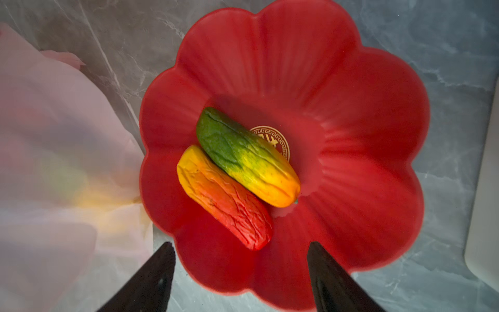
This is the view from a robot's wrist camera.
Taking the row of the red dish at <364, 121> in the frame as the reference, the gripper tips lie below it.
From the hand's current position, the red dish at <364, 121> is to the right.
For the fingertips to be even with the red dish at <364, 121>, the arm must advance 8 cm.
